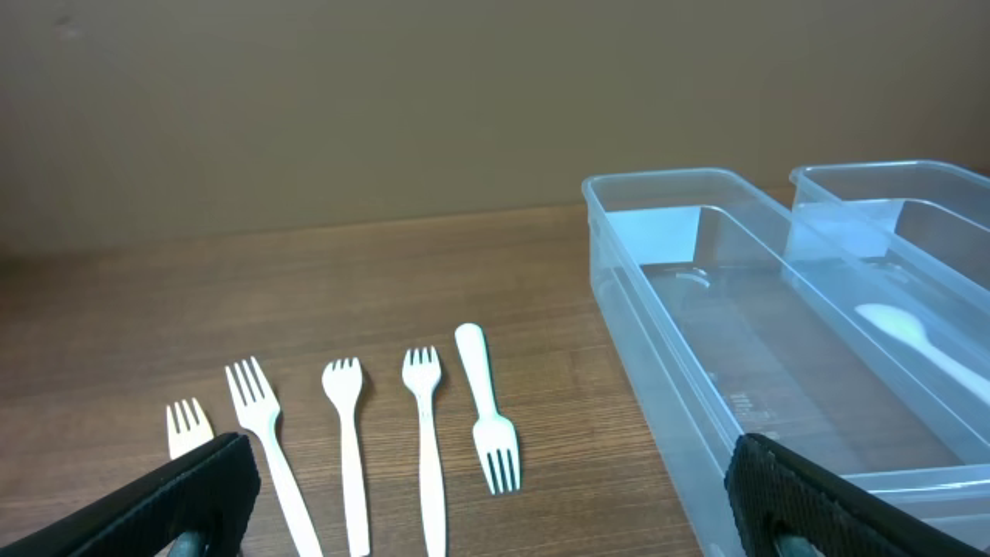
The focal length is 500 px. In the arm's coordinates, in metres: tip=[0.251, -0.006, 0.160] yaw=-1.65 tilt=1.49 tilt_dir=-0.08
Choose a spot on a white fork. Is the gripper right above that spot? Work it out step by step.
White fork: at (256, 403)
Going straight down, the gripper lands: below the image
Error right in the image ~ -0.180 m
Error up in the image ~ 0.196 m
Image right, in the arm's axes = (cos(yaw), sin(yaw)) = (cos(-1.65), sin(-1.65)) = (-0.079, -0.997)
Image up, in the arm's axes = (-sin(yaw), cos(yaw)) = (0.997, -0.079)
Move = error right * image right + error up * image up = -0.180 * (-0.079, -0.997) + 0.196 * (0.997, -0.079) = (0.210, 0.164) m
Target = tip + move = (0.251, -0.006) + (0.210, 0.164) = (0.461, 0.158) m
Length of the move = sqrt(0.210**2 + 0.164**2) = 0.266 m
Lined up (within 0.02 m)? 0.266 >= 0.02, so no
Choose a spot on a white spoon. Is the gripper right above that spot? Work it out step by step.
White spoon: at (891, 319)
Going straight down, the gripper lands: below the image
Error right in the image ~ 0.254 m
Error up in the image ~ 0.202 m
Image right, in the arm's axes = (cos(yaw), sin(yaw)) = (cos(-1.65), sin(-1.65)) = (-0.079, -0.997)
Image up, in the arm's axes = (-sin(yaw), cos(yaw)) = (0.997, -0.079)
Move = error right * image right + error up * image up = 0.254 * (-0.079, -0.997) + 0.202 * (0.997, -0.079) = (0.181, -0.269) m
Target = tip + move = (0.251, -0.006) + (0.181, -0.269) = (0.432, -0.275) m
Length of the move = sqrt(0.181**2 + (-0.269)**2) = 0.324 m
Lined up (within 0.02 m)? 0.324 >= 0.02, so no
